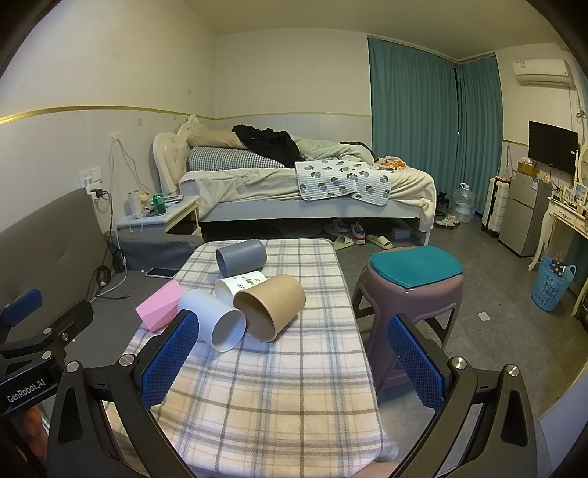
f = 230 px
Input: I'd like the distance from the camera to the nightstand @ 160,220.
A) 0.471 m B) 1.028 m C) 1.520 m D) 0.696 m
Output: B
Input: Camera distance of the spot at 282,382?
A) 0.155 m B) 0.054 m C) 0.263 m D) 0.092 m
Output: C
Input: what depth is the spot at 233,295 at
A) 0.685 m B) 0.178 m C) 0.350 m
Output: C
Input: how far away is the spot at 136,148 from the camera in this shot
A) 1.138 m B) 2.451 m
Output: A
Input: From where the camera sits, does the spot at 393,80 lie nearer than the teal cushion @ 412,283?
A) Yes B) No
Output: B
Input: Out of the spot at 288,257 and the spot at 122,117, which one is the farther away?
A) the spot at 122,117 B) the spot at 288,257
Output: A
